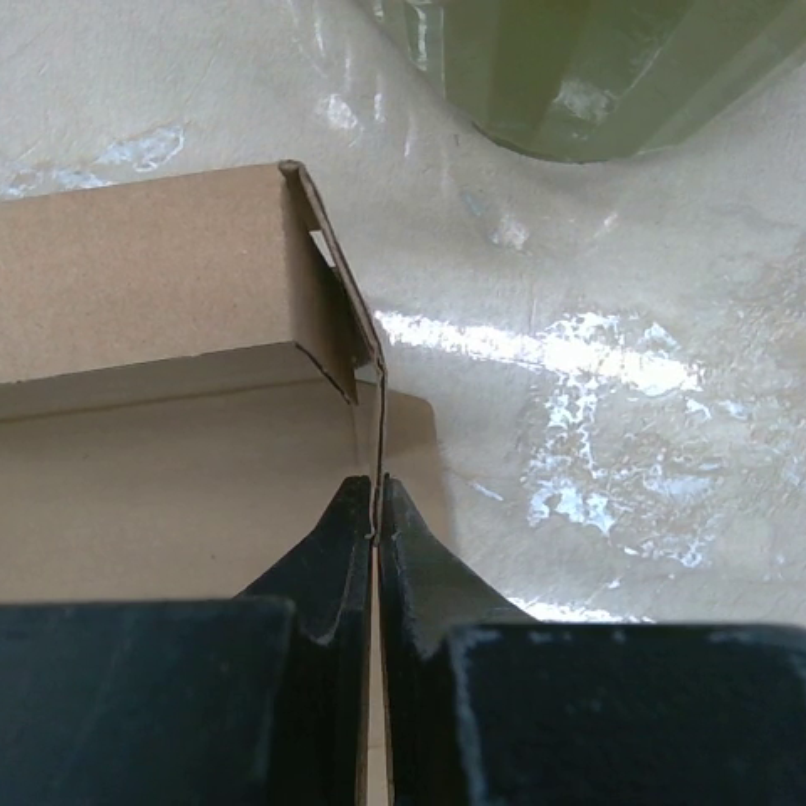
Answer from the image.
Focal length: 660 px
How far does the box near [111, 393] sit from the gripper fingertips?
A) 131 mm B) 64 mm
A)
